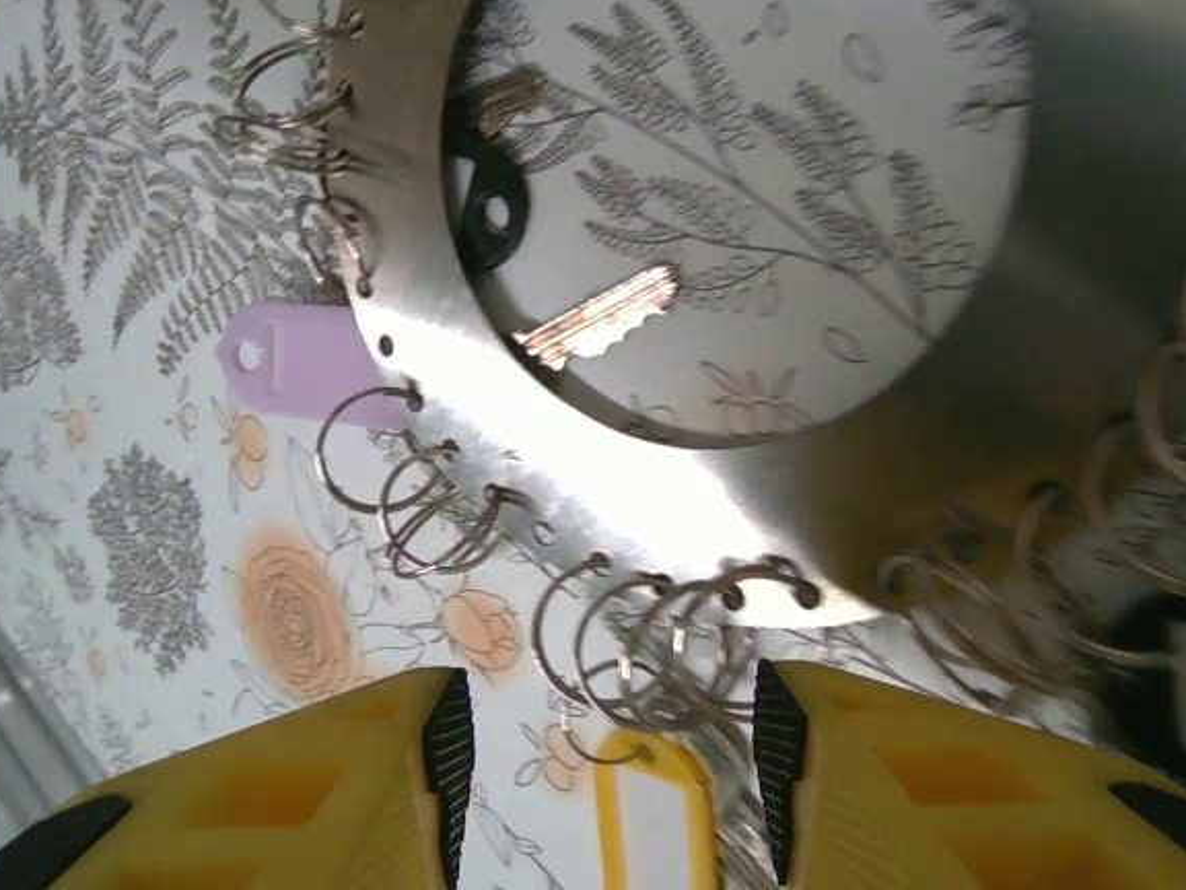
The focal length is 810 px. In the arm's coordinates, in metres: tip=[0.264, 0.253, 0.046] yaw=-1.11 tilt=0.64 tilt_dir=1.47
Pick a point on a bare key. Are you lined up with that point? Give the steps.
Bare key: at (604, 318)
Where the gripper would land if lowered vertically: (725, 611)
Gap right in the image ≈ -0.021 m
Gap up in the image ≈ 0.043 m
Image right, in the arm's axes = (cos(yaw), sin(yaw)) = (cos(-1.11), sin(-1.11)) = (0.445, -0.896)
Image up, in the arm's axes = (-sin(yaw), cos(yaw)) = (0.896, 0.445)
Move = gap right * image right + gap up * image up = -0.021 * (0.445, -0.896) + 0.043 * (0.896, 0.445) = (0.029, 0.038) m
Goal = tip + move = (0.264, 0.253) + (0.029, 0.038) = (0.293, 0.291) m
Length of the move = sqrt(0.029^2 + 0.038^2) = 0.048 m
Lined up (within 0.02 m)? 0.048 >= 0.02, so no
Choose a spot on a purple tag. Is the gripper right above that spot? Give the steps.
Purple tag: at (293, 359)
Where the gripper would land if lowered vertically: (725, 611)
Gap right in the image ≈ -0.086 m
Gap up in the image ≈ 0.035 m
Image right, in the arm's axes = (cos(yaw), sin(yaw)) = (cos(-1.11), sin(-1.11)) = (0.445, -0.896)
Image up, in the arm's axes = (-sin(yaw), cos(yaw)) = (0.896, 0.445)
Move = gap right * image right + gap up * image up = -0.086 * (0.445, -0.896) + 0.035 * (0.896, 0.445) = (-0.007, 0.093) m
Goal = tip + move = (0.264, 0.253) + (-0.007, 0.093) = (0.257, 0.346) m
Length of the move = sqrt((-0.007)^2 + 0.093^2) = 0.093 m
Lined up (within 0.02 m)? 0.093 >= 0.02, so no
